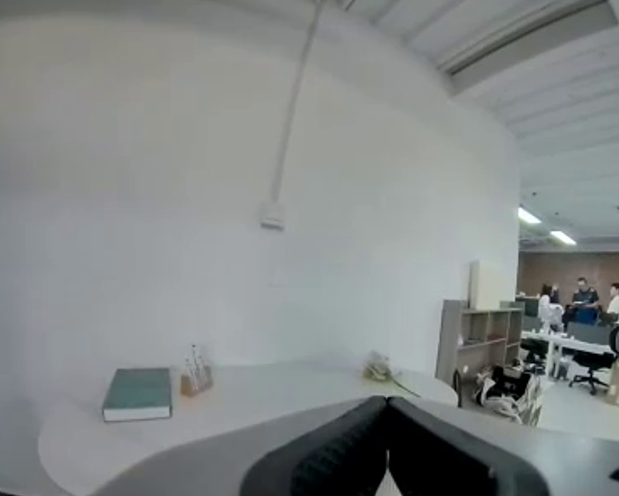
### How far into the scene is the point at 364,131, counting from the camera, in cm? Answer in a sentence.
In this image, the depth of the point at 364,131 is roughly 121.4 centimeters.

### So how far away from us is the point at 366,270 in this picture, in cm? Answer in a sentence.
The point at 366,270 sits 117.2 centimeters from the camera.

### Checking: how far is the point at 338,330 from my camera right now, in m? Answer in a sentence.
The camera sees the point at 338,330 at a depth of 1.102 meters.

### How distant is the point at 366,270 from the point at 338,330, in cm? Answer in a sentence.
From the point at 338,330 to the point at 366,270 it is 31.3 centimeters.

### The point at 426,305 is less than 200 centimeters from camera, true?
Yes.

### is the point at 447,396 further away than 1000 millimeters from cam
No.

